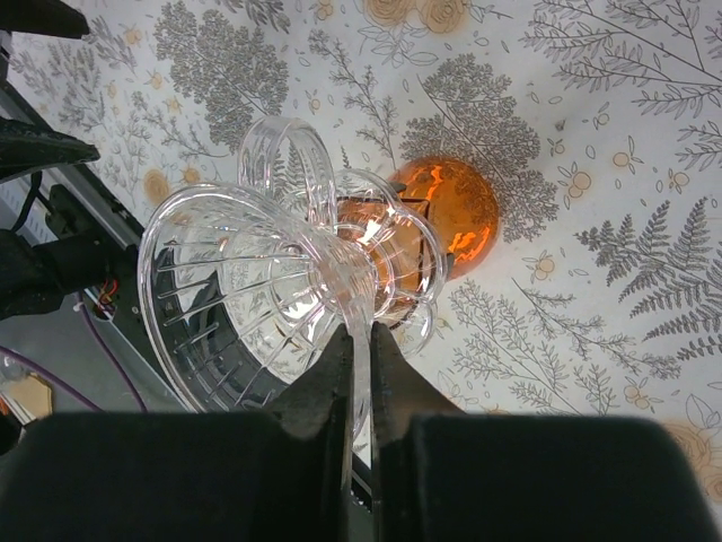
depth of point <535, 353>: 326 millimetres
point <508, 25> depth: 270 millimetres
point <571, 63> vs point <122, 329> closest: point <571, 63>
